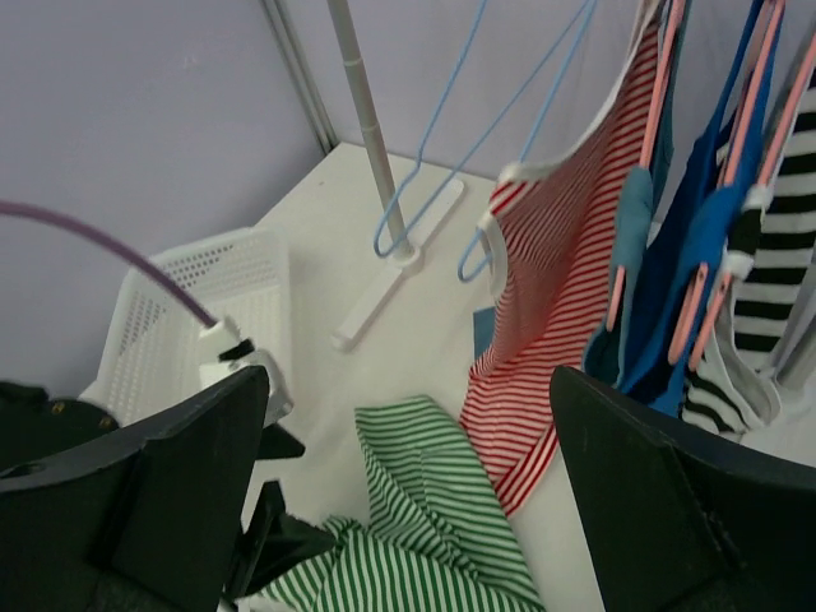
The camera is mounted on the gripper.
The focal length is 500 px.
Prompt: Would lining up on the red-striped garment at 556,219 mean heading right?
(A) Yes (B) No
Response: A

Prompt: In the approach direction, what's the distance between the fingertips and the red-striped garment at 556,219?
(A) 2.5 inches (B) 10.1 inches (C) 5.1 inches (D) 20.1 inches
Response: B

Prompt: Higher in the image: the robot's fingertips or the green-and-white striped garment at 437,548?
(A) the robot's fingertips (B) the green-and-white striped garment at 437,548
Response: A

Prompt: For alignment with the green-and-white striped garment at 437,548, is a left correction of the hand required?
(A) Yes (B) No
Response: B

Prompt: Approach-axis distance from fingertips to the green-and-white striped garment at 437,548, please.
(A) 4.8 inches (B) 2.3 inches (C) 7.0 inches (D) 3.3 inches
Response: B

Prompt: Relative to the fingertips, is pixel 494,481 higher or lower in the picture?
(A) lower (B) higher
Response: A

